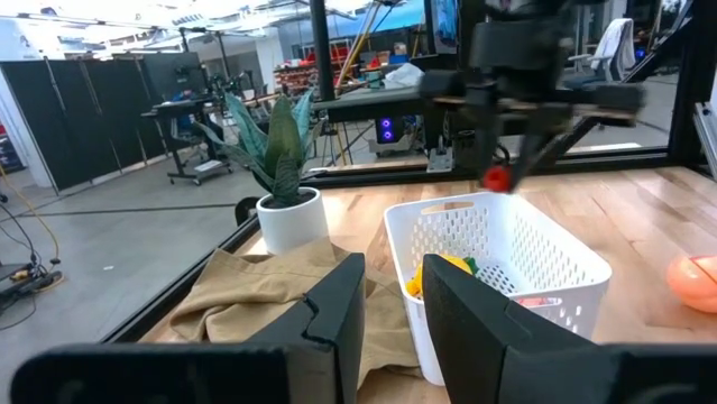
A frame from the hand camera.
[request] What depth would a depth sensor at the camera report for the spot at <545, 212>? Roughly is fine.
[reply] 2 feet
[request] How far away from the viewer does the spot at <112, 282> sit? Roughly is fine.
[reply] 7 feet
[request] Which of the two, the spot at <214, 226> or the spot at <236, 317>, is further from the camera?
[reply] The spot at <214, 226>
[request] Work out whether the spot at <505, 202> or the spot at <2, 260> is the more distant one.
[reply] The spot at <2, 260>
[request] How far is the spot at <54, 249> from me, looking through this camera? Roughly is fine.
[reply] 9 feet
[request] How much distance lies between the spot at <545, 212> and the spot at <54, 249>, point to point? Roughly is fine.
[reply] 11 feet
